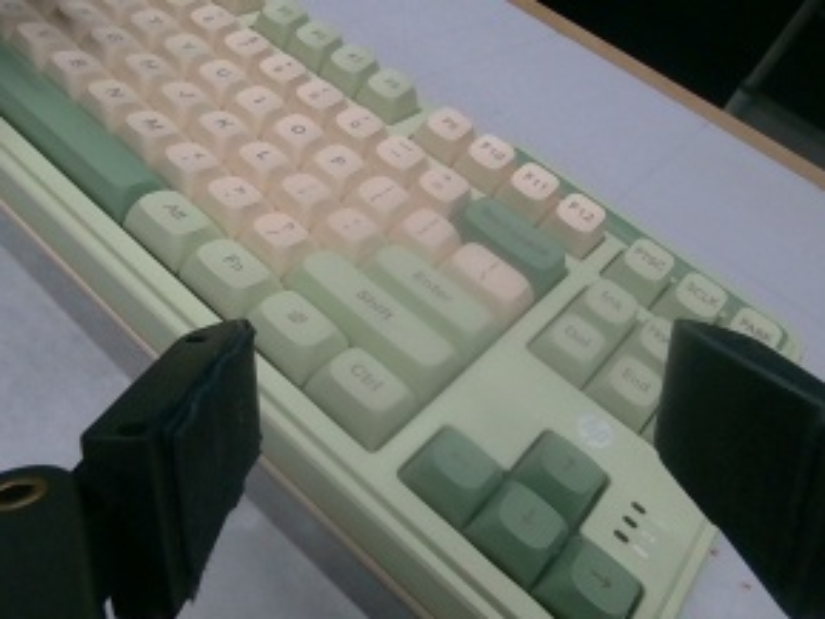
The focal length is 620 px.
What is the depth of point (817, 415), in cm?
7.1
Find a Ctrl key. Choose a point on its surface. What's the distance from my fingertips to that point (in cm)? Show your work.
Where the fingertips would meet: pixel (458, 378), depth ≈ 11.2 cm
Ctrl key: pixel (363, 395), depth ≈ 14.4 cm
Forward = object depth − fingertip depth = 14.4 − 11.2 = 3.2 cm
Right of the fingertips ≈ -1.9 cm
Down from the fingertips ≈ 0.6 cm
Straight-line distance = √(forward² + right² + down²) = √(3.2² + (-1.9)² + 0.6²) = 3.8 cm
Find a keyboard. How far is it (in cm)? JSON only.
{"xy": [232, 166], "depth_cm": 18.9}
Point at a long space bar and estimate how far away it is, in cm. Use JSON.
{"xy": [92, 158], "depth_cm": 17.1}
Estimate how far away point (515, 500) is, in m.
0.136
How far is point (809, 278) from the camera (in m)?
0.302
